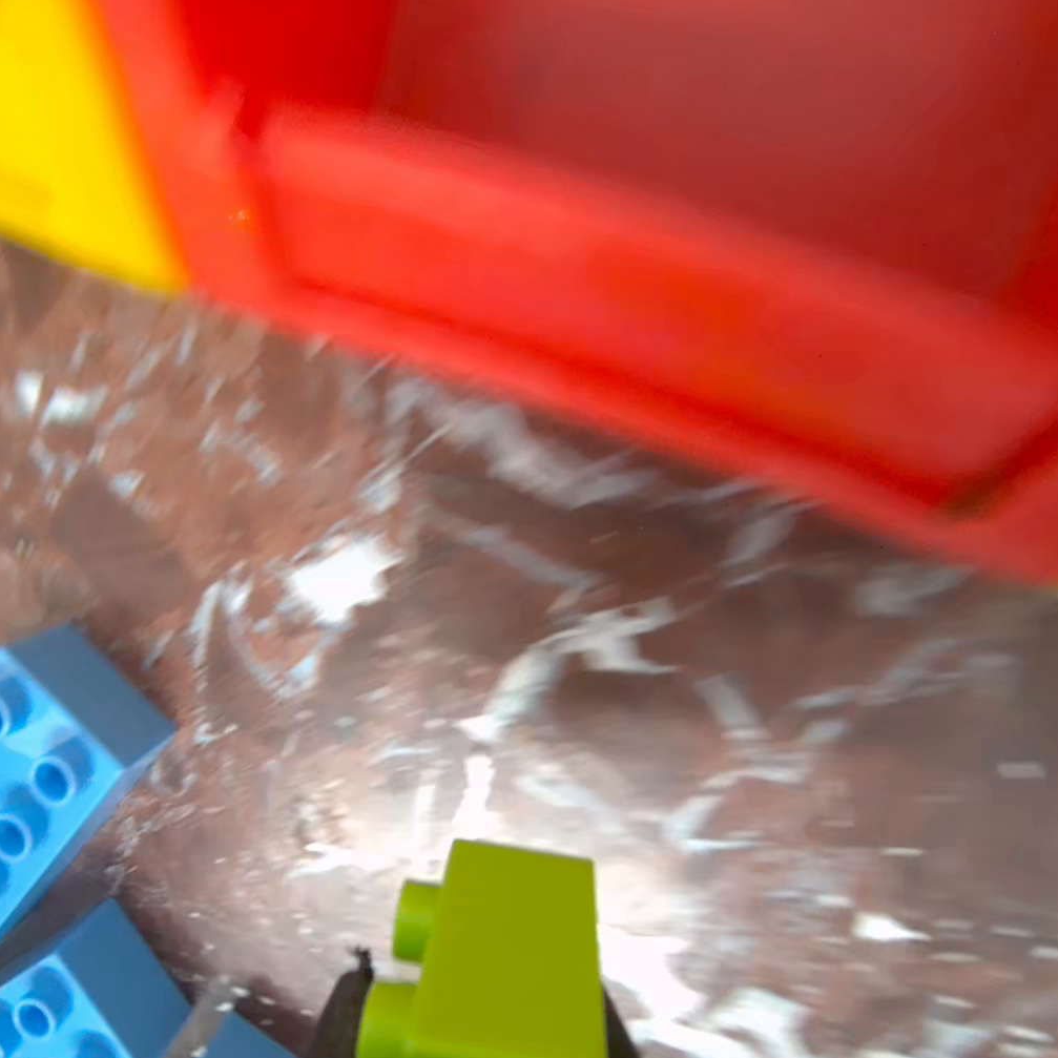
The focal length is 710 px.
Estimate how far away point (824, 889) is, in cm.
13.3
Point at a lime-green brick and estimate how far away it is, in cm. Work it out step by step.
Position in the image: (481, 1048)
Edges: (361, 1032), (604, 1036)
Size in pixels = √((604 - 361)² + (1036 - 1032)²) = 243 px
Physical size ≈ 2.5 cm
Depth = focal length × physical size / size in pixels = 710 × 2.5 / 243 = 7.3 cm
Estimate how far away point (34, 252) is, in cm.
13.5
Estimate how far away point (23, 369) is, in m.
0.140
